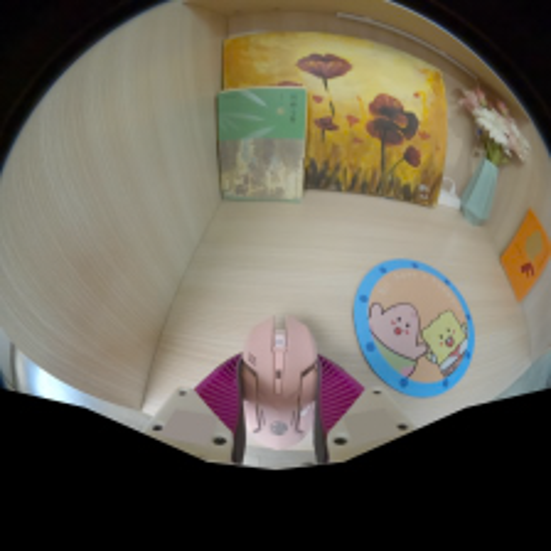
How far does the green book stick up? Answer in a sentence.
I'd say 22.2 centimeters.
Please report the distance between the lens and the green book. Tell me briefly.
Around 33.2 centimeters.
